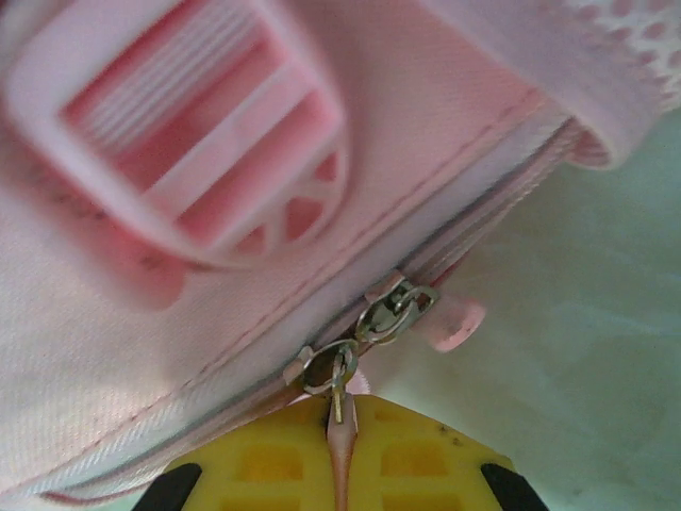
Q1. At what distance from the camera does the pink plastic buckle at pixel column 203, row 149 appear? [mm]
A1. 64 millimetres

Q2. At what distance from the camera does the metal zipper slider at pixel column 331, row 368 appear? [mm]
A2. 86 millimetres

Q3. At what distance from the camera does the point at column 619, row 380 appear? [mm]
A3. 95 millimetres

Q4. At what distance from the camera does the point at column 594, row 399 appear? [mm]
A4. 97 millimetres

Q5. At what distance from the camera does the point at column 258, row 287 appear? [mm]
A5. 76 millimetres

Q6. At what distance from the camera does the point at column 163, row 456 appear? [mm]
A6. 83 millimetres

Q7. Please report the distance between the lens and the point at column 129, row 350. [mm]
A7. 74 millimetres

